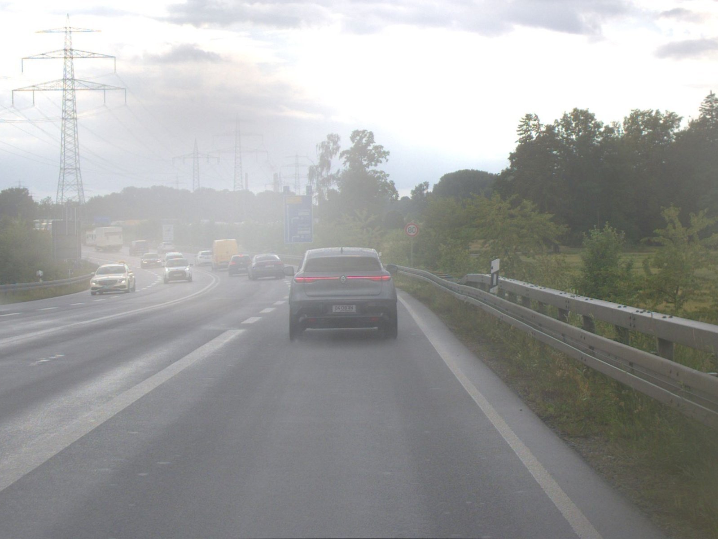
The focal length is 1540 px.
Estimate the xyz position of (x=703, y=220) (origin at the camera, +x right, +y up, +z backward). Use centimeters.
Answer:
(1182, 166, -5275)

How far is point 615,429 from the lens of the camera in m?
12.7

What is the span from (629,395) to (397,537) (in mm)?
5808

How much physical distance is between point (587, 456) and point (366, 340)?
1365 cm

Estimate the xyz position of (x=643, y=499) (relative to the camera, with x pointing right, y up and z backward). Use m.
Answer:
(1.73, -1.39, -9.37)

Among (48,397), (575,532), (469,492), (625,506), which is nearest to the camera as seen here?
(575,532)

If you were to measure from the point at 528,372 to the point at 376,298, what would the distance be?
20.1ft

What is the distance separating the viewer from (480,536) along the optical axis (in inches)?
312

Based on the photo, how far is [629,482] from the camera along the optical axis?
10.1 metres

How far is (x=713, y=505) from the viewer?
351 inches

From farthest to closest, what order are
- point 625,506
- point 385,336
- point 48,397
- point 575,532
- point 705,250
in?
point 705,250, point 385,336, point 48,397, point 625,506, point 575,532

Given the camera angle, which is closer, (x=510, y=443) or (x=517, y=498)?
(x=517, y=498)

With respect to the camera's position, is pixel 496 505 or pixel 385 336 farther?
pixel 385 336

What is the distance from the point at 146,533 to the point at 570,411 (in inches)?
262

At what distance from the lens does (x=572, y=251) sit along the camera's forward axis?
239ft

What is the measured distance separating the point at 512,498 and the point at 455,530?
3.77 feet

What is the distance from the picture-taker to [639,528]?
27.1 feet

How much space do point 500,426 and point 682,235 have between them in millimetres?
42171

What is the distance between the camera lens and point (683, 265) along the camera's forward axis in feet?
176

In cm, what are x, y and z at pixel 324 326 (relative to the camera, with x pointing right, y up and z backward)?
(-53, -86, -2363)

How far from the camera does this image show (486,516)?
8.61 m

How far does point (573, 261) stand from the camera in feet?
240

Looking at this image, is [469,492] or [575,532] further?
[469,492]
